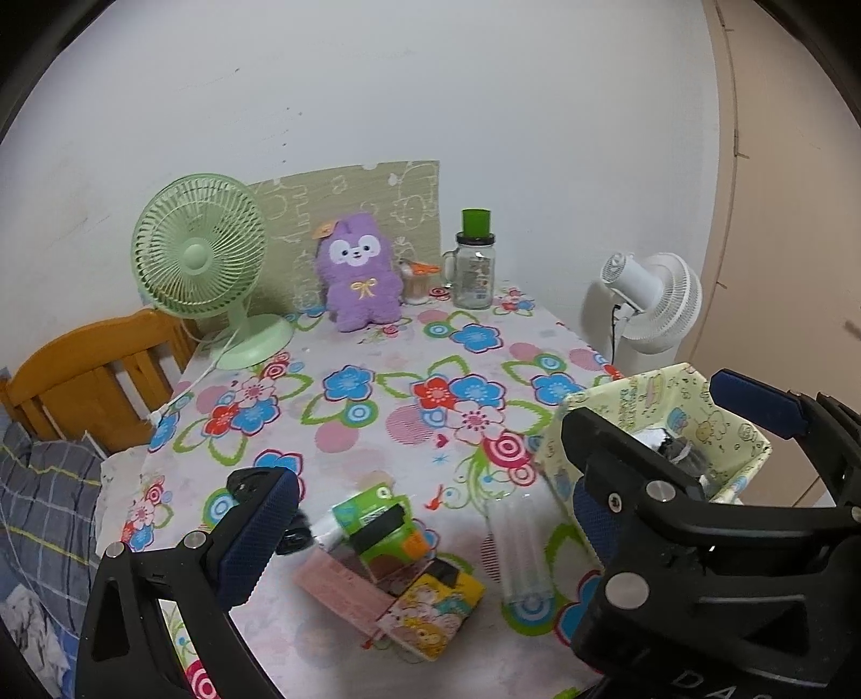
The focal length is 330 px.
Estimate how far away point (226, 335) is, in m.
0.541
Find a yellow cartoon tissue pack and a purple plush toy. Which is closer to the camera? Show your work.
Yellow cartoon tissue pack: pixel (425, 617), depth ≈ 19.2 cm
Purple plush toy: pixel (354, 256), depth ≈ 54.7 cm
Depths: 19.2 < 54.7
Answer: yellow cartoon tissue pack
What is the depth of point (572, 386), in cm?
43.7
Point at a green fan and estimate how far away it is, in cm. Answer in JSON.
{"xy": [198, 243], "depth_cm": 32.9}
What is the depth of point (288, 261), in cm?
60.1
